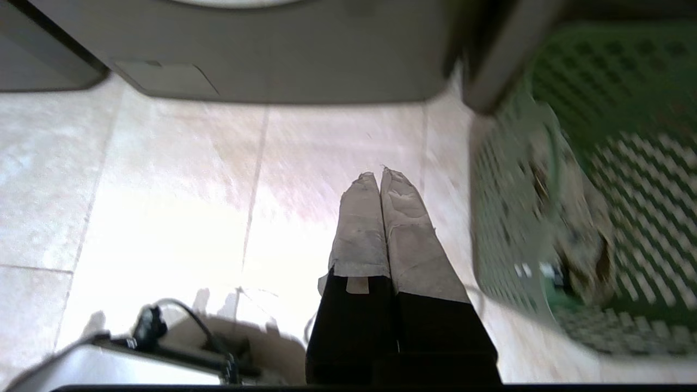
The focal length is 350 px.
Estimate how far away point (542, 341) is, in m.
0.652
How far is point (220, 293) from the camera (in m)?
0.688
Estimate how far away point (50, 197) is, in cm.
75.0
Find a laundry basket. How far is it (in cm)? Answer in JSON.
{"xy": [601, 102], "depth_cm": 56.6}
